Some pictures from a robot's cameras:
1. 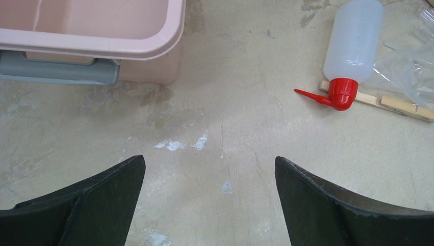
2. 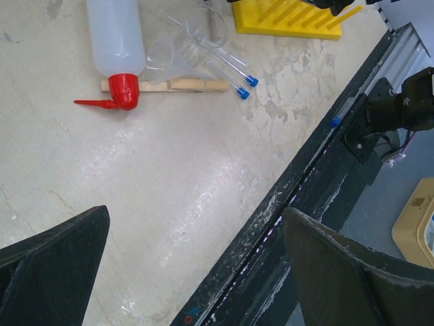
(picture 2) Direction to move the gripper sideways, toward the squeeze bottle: left.
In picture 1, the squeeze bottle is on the right.
